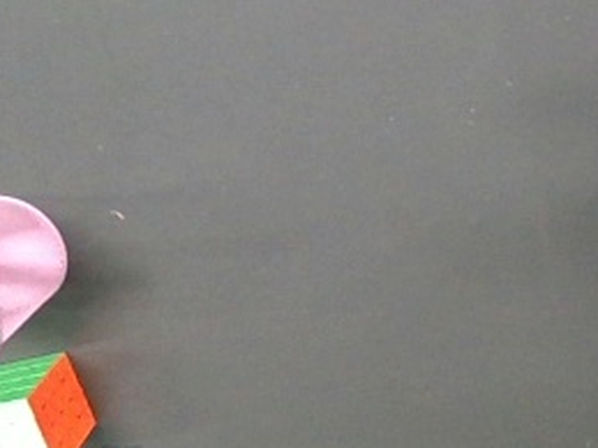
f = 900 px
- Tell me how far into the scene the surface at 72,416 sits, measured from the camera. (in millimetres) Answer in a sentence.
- The distance between the lens and the surface at 72,416 is 648 millimetres.
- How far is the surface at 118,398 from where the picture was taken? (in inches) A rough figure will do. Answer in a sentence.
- The camera sees the surface at 118,398 at a depth of 26 inches.
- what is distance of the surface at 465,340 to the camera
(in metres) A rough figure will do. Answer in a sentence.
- Looking through the camera, the surface at 465,340 is about 0.60 metres away.
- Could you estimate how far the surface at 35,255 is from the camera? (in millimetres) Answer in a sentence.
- From the lens, the surface at 35,255 is about 603 millimetres away.
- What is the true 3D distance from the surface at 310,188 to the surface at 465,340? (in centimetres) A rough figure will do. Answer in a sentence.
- The Euclidean distance from the surface at 310,188 to the surface at 465,340 measures 15 centimetres.
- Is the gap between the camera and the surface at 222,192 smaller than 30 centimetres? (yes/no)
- no
